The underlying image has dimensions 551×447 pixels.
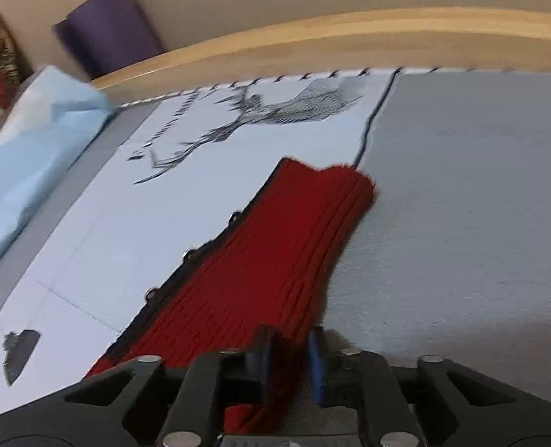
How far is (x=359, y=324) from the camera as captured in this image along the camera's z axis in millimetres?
167

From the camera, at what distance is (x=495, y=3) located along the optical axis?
1.659ft

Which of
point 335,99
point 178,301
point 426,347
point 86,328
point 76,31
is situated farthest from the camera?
point 76,31

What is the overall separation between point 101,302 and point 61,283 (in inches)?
2.92

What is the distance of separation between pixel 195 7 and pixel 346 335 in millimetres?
912

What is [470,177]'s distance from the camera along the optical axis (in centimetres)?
20.0

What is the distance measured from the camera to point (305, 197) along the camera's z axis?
0.726 feet

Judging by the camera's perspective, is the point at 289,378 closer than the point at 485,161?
Yes

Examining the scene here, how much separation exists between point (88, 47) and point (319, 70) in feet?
2.576

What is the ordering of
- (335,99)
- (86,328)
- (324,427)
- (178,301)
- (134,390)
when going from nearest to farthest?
(134,390) < (324,427) < (178,301) < (86,328) < (335,99)

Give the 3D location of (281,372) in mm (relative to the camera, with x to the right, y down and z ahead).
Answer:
(2, 59, 139)

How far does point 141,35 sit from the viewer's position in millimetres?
886

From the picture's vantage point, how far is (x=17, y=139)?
0.489m

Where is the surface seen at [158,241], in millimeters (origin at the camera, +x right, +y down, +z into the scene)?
(-88, 13, 269)

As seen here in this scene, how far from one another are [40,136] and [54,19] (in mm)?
692

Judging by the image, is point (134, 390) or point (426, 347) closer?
point (134, 390)

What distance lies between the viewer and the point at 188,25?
86.4 cm

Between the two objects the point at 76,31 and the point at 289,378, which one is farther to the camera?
the point at 76,31

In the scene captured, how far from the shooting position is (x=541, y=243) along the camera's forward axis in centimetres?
15.3

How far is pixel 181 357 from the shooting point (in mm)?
160

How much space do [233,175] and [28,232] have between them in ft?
1.015

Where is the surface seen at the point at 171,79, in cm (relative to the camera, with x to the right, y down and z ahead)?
(-14.3, -19.8, 46.9)
